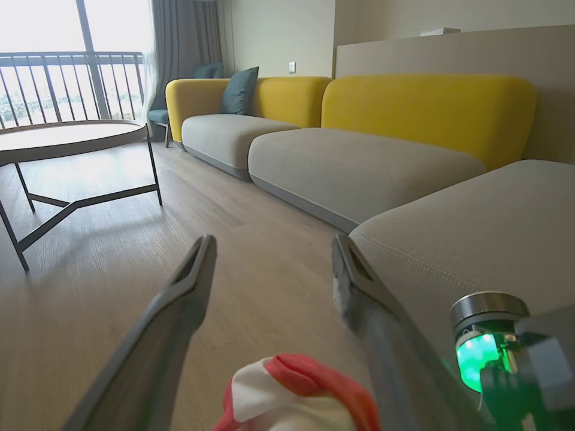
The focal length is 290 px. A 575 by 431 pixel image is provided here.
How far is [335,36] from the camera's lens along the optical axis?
2.05m

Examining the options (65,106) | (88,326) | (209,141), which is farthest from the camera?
(65,106)

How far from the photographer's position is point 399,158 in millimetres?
1107

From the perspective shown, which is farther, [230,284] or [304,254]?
[304,254]

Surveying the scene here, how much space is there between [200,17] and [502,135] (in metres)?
3.23

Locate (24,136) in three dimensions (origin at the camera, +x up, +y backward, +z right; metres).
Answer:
(0.322, -1.135, -1.077)

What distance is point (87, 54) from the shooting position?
2876mm

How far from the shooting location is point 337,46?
207.5cm

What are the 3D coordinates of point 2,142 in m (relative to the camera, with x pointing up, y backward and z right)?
(0.268, -1.016, -1.051)

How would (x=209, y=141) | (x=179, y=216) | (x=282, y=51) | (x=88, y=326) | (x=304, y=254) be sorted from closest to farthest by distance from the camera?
(x=88, y=326), (x=304, y=254), (x=179, y=216), (x=209, y=141), (x=282, y=51)

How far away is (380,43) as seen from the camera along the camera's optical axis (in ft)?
5.77

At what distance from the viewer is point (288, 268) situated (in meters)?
1.09

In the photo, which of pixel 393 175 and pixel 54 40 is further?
pixel 54 40

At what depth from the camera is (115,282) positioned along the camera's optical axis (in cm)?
101.6

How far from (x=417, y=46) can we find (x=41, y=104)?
346.1cm

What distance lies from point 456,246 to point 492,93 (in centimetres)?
91.6

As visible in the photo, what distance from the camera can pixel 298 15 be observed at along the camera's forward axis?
225.2 cm

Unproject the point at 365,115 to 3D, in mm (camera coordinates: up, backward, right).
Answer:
(565, -1625, 432)

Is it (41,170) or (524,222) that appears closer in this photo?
(524,222)

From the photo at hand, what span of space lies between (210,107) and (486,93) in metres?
2.23

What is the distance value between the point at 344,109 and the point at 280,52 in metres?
1.22

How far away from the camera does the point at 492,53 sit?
1290 millimetres

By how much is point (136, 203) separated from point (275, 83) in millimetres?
1362
